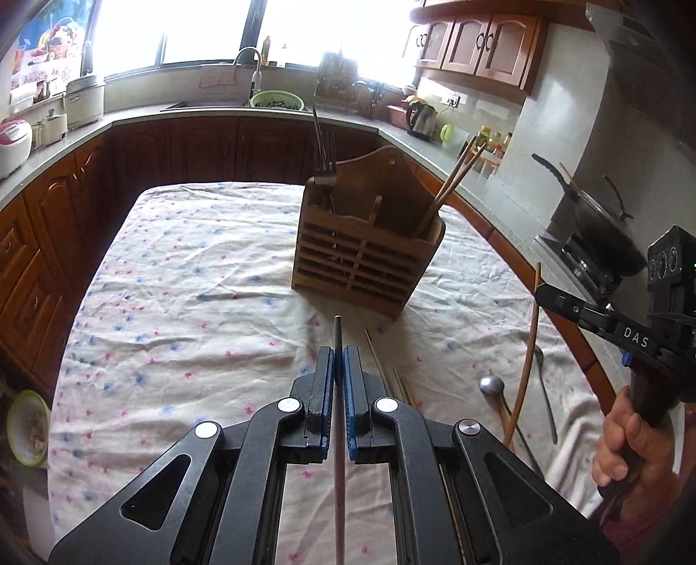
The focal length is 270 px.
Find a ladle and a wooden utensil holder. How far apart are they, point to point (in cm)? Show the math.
Ladle: pixel (493, 386), depth ≈ 27.1 cm
Wooden utensil holder: pixel (365, 252), depth ≈ 27.9 cm
Offset across the image ≈ 22.8 cm
Depth offset = 27.9 − 27.1 = 0.8 cm
Total distance = √(offset across the image² + depth offset²) = √(22.8² + 0.8²) = 22.8 cm
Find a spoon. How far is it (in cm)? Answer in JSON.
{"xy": [543, 383], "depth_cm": 29.7}
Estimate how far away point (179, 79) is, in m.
1.125
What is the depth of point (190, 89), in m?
1.196
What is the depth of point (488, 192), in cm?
79.9
